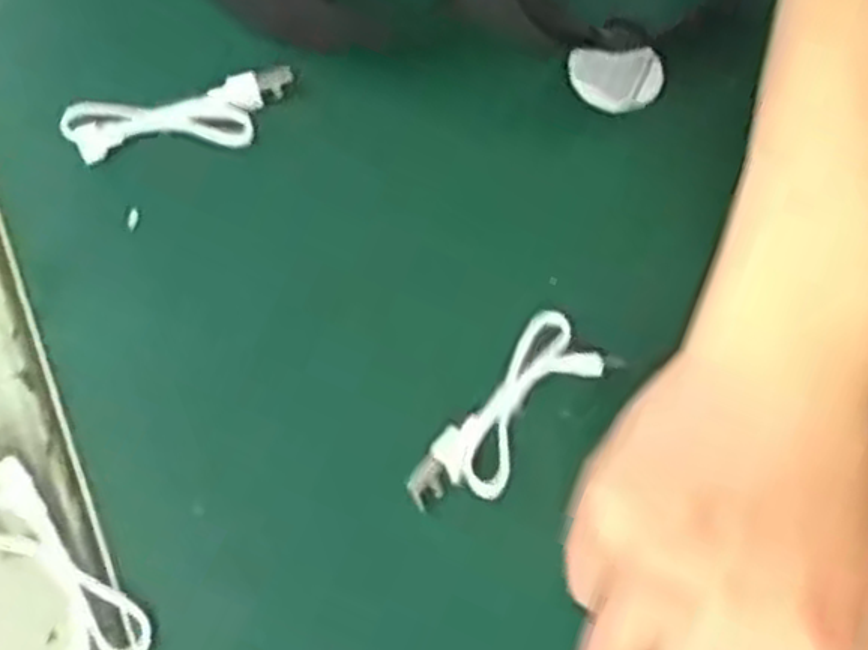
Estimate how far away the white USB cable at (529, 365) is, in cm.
31.3
